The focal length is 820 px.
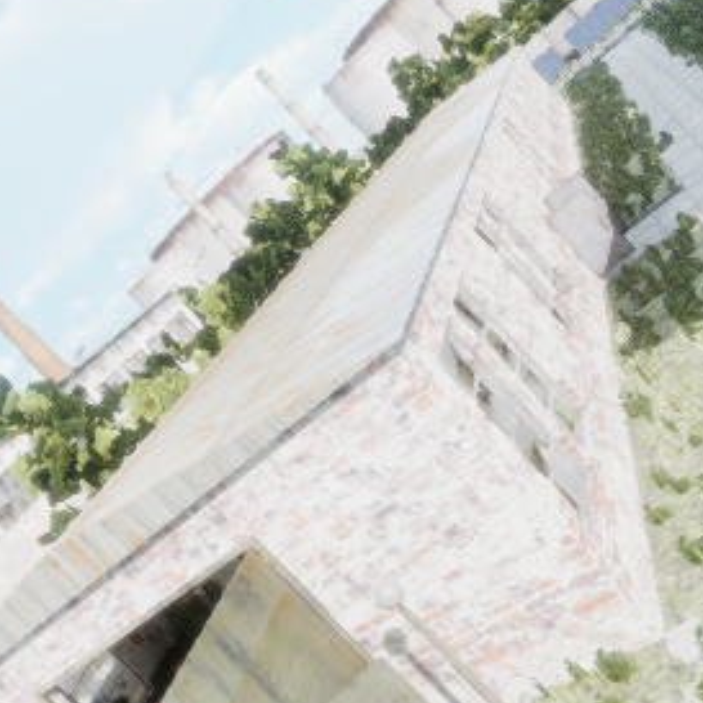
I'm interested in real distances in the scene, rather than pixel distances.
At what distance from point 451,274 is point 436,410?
3898 millimetres

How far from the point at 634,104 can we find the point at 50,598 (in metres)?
33.6

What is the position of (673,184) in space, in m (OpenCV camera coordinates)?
(8.96, -4.78, 24.36)

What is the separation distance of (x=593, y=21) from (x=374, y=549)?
68145mm

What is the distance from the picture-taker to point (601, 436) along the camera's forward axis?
1389 cm

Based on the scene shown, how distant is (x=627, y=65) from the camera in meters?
48.8

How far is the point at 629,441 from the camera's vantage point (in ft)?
49.1

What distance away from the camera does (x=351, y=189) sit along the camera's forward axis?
6026 cm

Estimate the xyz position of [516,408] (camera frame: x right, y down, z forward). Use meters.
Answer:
(2.28, 0.80, 12.11)

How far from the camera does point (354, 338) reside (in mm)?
10965

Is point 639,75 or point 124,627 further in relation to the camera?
point 639,75

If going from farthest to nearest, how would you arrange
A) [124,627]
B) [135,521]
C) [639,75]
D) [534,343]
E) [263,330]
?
[639,75]
[263,330]
[534,343]
[124,627]
[135,521]

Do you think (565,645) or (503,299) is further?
(503,299)

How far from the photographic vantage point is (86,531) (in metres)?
11.7

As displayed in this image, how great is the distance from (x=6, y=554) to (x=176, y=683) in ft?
126

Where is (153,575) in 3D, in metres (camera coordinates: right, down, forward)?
(-3.00, 3.32, 12.08)

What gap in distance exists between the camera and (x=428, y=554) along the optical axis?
1089 cm

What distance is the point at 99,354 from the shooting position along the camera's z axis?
58.7m

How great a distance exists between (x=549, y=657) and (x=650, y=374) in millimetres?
6763

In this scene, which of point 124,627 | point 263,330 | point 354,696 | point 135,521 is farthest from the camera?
point 263,330

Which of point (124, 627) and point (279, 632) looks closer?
point (279, 632)

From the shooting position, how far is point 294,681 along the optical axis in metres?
10.7

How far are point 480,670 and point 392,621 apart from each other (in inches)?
52.0
